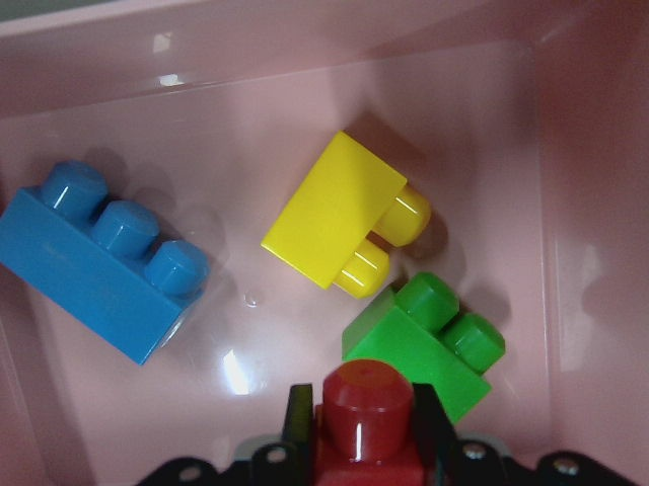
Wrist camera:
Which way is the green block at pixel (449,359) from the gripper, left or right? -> Right.
